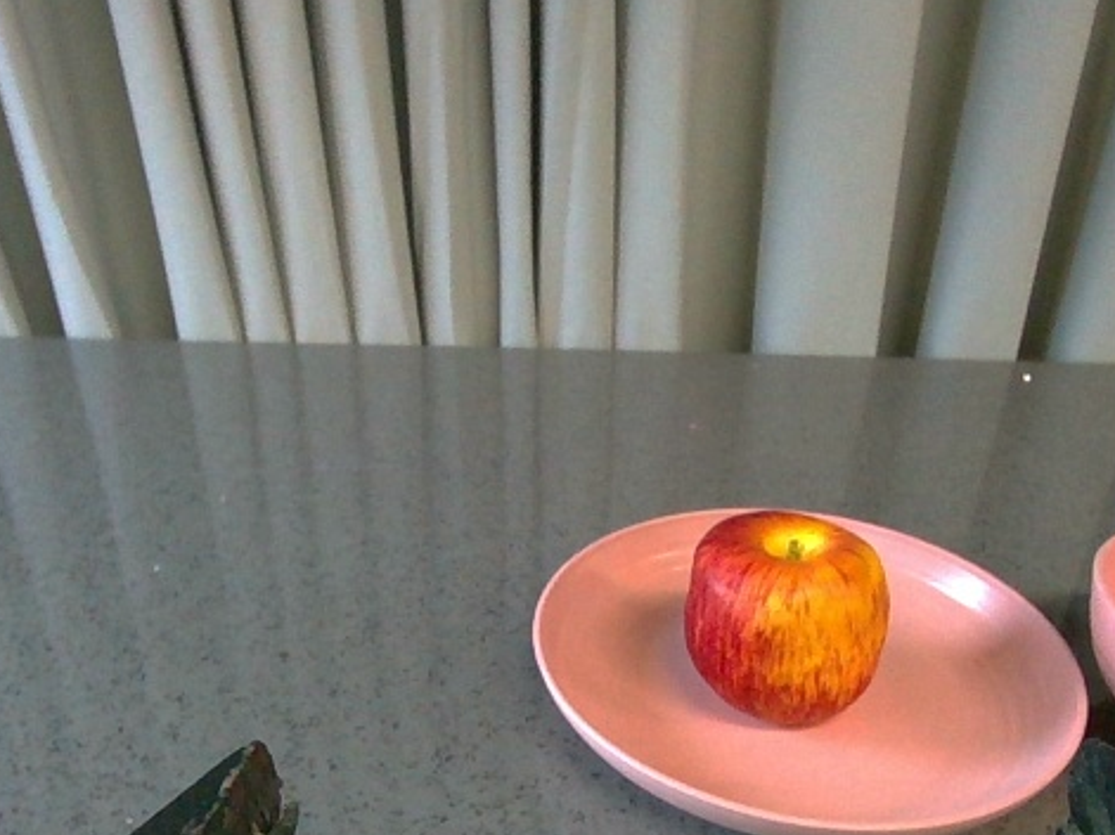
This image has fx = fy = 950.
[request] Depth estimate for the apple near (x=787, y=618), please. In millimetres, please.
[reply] I'd estimate 295 millimetres.
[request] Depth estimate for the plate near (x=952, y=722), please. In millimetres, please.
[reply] I'd estimate 333 millimetres.
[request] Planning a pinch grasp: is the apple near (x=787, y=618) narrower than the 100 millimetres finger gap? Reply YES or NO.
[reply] YES
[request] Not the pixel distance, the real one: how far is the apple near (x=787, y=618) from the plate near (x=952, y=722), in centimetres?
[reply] My estimate is 8.7 centimetres.
